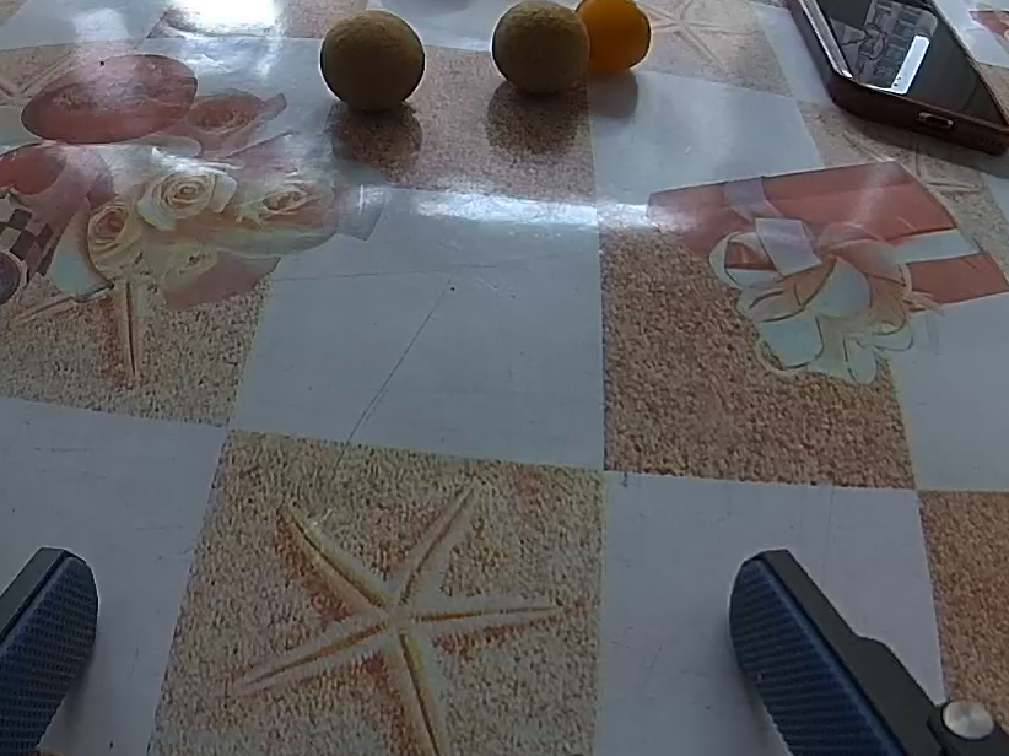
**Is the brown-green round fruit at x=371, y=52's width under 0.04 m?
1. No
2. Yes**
2

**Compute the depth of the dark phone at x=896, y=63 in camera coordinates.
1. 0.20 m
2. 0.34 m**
1

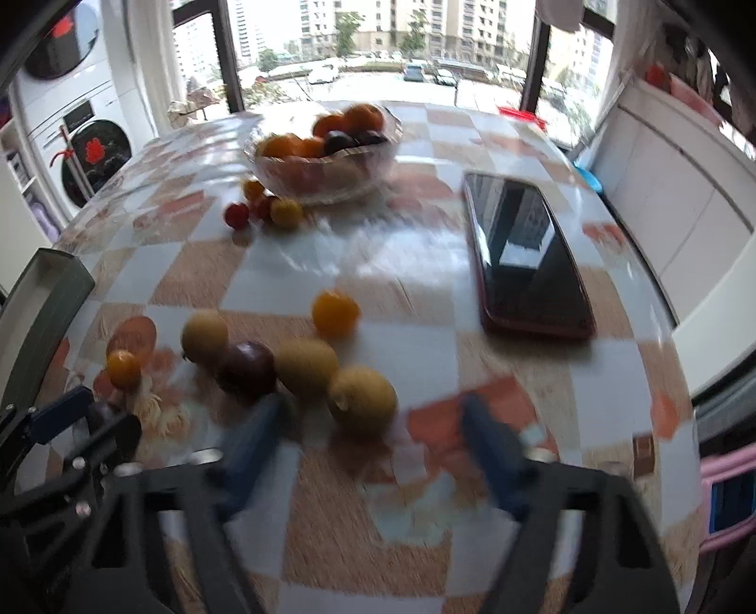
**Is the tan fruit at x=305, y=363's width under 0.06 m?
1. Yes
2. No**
1

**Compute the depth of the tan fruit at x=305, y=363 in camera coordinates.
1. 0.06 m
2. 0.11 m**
2

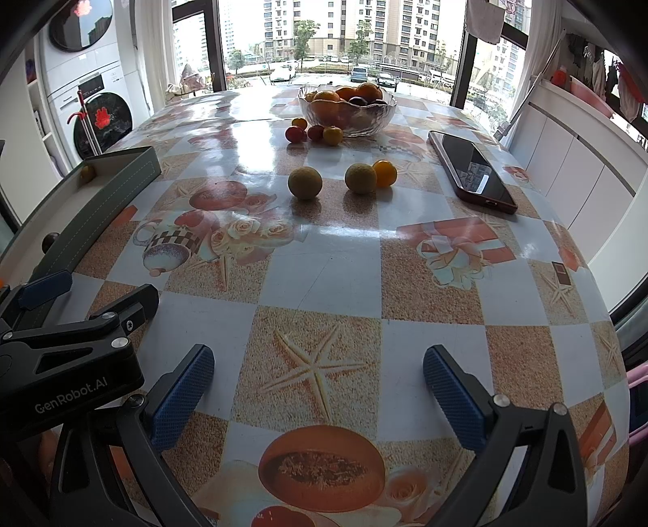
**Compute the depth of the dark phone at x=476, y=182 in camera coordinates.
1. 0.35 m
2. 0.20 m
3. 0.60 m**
2

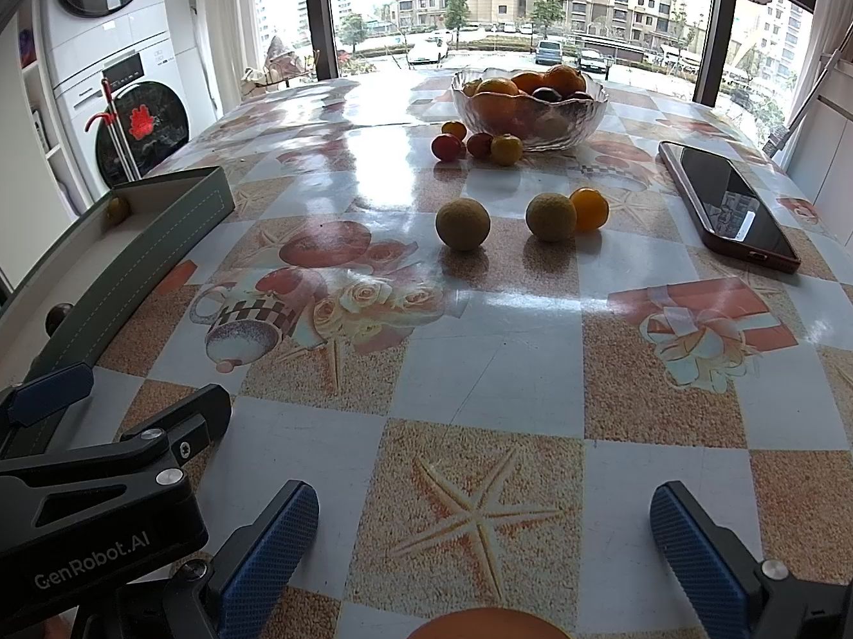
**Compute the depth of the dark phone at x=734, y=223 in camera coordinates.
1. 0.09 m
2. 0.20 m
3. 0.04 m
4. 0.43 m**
2

